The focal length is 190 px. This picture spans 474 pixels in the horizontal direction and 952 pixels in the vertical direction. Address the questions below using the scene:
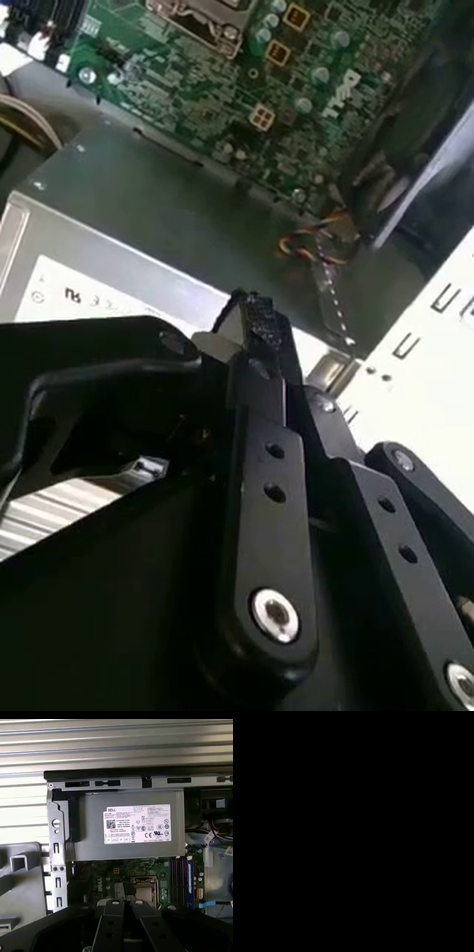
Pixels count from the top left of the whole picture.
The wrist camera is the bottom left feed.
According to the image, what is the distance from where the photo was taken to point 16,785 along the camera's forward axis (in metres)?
0.365

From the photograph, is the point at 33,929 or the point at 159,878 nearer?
the point at 33,929

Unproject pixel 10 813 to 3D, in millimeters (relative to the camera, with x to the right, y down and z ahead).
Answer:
(-209, -43, 367)

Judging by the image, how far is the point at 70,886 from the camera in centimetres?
21.8

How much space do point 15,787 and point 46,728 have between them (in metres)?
0.128

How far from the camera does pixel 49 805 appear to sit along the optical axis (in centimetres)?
20.3

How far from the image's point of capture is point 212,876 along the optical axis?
39.3 centimetres

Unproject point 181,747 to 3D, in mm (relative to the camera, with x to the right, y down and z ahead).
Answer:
(124, -169, 371)

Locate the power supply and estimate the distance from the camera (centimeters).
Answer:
(132, 823), 22.3 centimeters

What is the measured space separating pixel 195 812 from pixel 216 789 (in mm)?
162

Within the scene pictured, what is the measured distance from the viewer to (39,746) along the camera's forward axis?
36.2 centimetres

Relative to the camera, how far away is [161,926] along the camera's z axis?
3.67 inches

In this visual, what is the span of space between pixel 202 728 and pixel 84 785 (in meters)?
0.295

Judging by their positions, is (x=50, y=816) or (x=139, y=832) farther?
(x=139, y=832)

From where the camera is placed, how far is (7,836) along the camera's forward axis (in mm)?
369

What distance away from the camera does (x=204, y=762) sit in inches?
14.72

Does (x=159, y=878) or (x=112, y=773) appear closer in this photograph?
(x=112, y=773)

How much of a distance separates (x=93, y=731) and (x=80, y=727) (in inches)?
1.03
